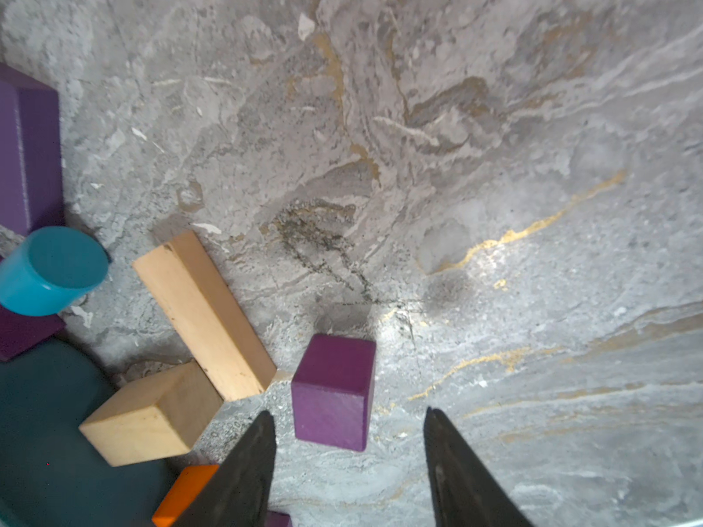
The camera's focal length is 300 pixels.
* **pixel (302, 404) range from camera:** 11.3 centimeters.
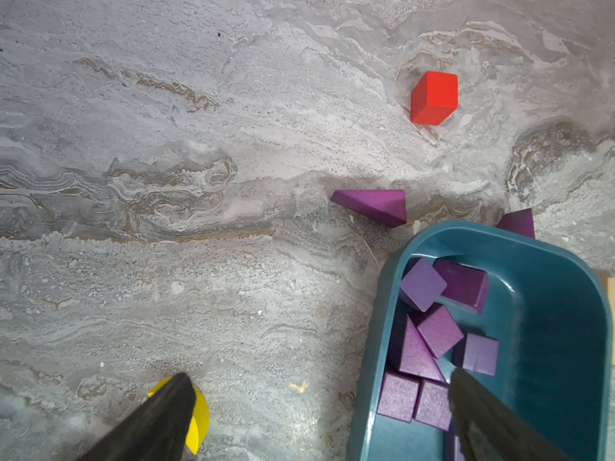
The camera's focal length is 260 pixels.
* **pixel (131, 308) range from camera:** 21.2 centimeters.
